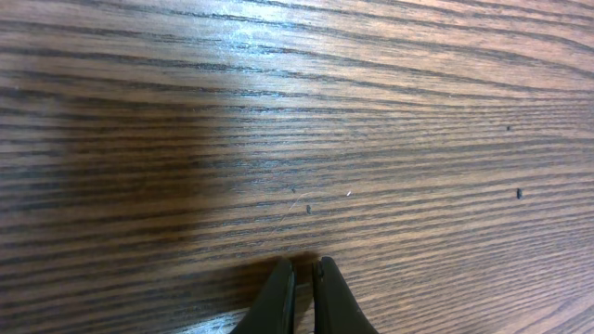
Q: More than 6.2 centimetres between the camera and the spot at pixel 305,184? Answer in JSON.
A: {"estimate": true}
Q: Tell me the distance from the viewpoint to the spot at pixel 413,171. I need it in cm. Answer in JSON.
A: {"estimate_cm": 10.6}
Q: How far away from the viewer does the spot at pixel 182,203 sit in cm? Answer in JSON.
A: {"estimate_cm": 8.1}
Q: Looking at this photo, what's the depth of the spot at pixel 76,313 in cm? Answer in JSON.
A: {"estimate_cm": 7.7}
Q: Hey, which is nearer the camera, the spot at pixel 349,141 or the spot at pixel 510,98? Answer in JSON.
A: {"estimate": "spot at pixel 349,141"}
